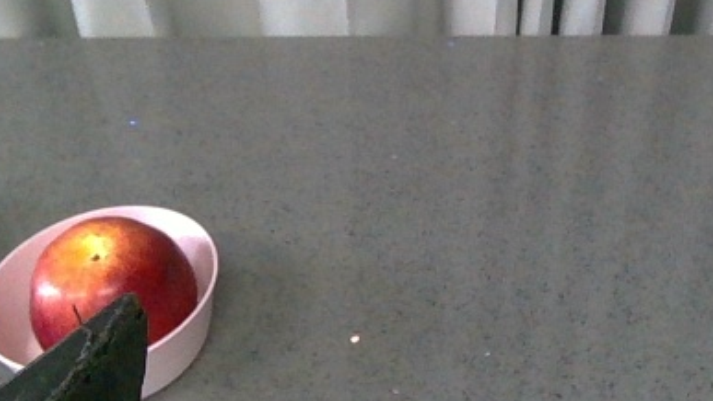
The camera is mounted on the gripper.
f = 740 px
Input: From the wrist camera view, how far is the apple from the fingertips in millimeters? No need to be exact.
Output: 282
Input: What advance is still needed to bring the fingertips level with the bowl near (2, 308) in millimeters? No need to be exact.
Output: 209
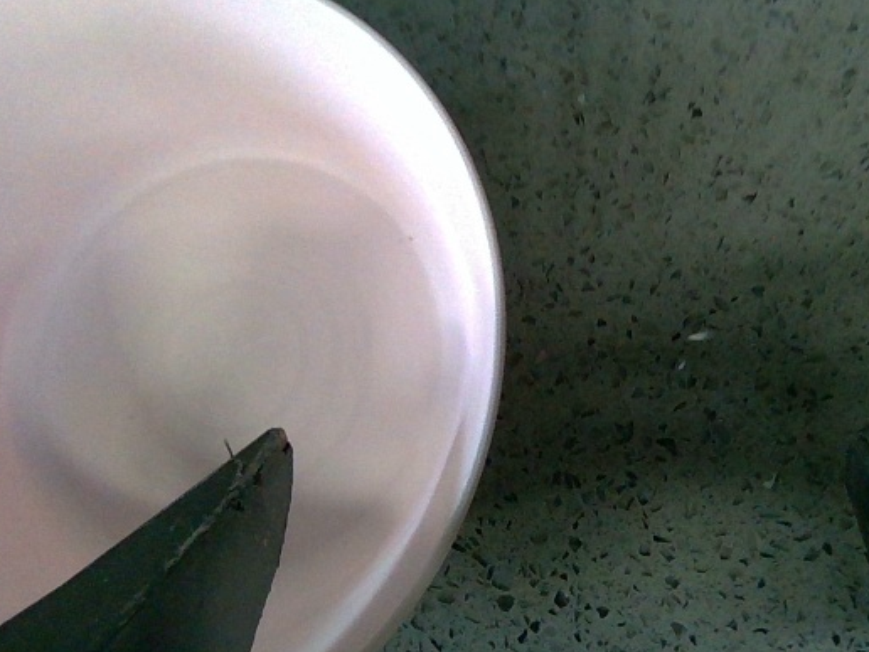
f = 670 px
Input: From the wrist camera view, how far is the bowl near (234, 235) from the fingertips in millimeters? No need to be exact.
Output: 80
